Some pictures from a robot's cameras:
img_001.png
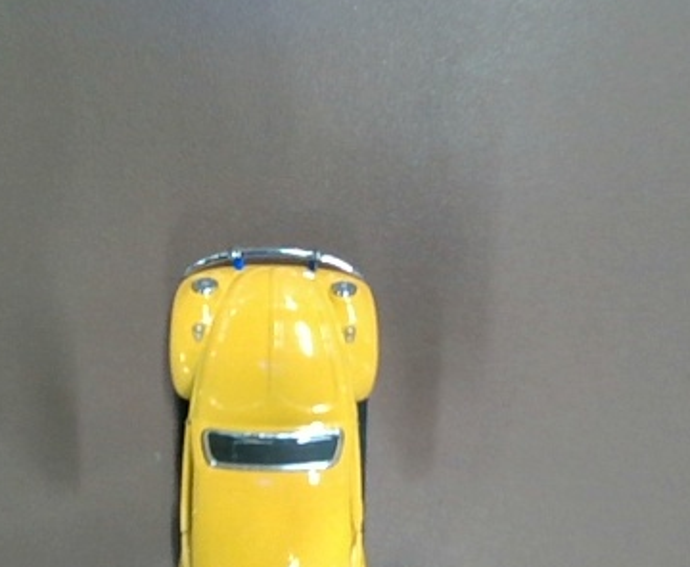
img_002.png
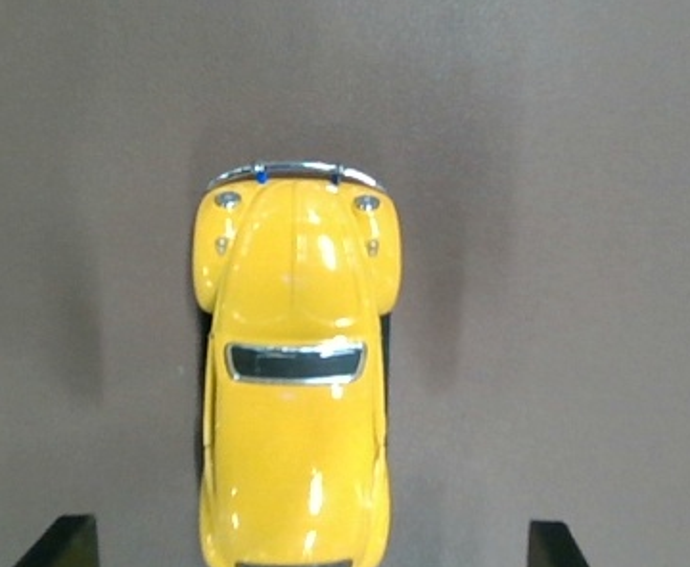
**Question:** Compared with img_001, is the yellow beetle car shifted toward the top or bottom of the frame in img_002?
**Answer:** top

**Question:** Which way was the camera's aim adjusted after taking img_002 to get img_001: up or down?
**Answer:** up

